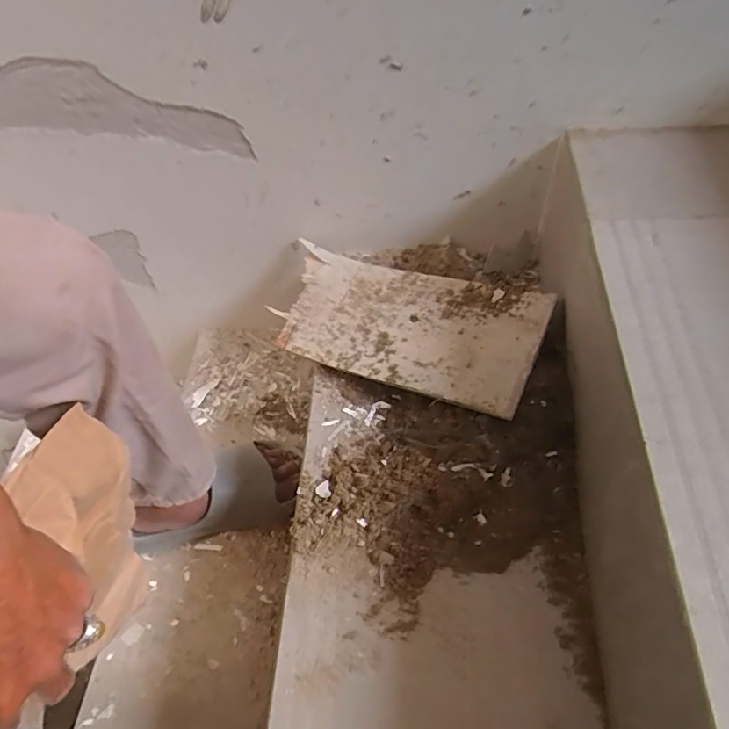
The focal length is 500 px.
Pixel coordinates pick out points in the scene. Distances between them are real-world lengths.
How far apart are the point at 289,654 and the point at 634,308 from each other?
1.372 ft

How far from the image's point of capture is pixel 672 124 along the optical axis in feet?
1.626

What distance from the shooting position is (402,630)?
0.448 m

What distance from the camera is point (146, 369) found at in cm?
41.0

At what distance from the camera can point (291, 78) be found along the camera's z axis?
50.0 centimetres

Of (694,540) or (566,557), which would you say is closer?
(694,540)

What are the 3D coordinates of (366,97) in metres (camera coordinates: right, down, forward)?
(0.002, -0.271, 0.504)

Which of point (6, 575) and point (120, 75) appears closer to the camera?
point (6, 575)

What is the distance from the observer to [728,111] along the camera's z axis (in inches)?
18.39

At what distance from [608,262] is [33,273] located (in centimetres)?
42.2

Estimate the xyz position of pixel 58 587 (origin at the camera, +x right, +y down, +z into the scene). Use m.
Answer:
(-0.172, 0.125, 0.279)

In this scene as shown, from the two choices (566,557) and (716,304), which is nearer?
(716,304)

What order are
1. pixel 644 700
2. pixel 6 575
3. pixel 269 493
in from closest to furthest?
pixel 6 575 < pixel 644 700 < pixel 269 493

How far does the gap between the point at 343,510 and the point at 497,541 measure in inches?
5.91

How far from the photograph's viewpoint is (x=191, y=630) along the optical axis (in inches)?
24.86

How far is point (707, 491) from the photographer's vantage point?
0.318 m

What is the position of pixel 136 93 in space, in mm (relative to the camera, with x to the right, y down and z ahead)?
(-237, -281, 517)

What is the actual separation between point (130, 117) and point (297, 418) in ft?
1.459

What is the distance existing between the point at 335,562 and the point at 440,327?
0.268m

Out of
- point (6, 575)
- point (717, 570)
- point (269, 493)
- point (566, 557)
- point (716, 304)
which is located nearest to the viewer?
point (6, 575)

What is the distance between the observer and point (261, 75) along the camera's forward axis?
498 millimetres

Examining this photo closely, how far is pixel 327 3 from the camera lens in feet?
1.453

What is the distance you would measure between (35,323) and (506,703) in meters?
0.450
